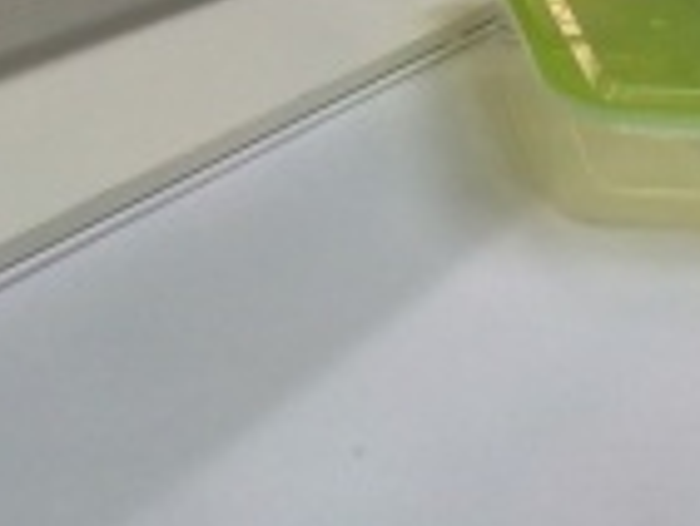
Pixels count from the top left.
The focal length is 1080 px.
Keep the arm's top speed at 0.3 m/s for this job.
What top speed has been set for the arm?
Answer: 0.3 m/s
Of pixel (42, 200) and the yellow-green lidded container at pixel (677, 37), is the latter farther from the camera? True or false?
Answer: true
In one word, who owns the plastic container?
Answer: Unknown
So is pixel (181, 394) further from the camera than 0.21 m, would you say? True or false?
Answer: true
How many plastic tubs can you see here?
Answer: There is one plastic tub in view.
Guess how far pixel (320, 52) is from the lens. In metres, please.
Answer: approx. 0.406 m
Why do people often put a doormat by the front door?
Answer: To wipe dirt off shoes
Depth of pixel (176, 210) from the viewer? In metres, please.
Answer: approx. 0.340 m
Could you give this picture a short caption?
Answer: Green-lidded container on a pale surface
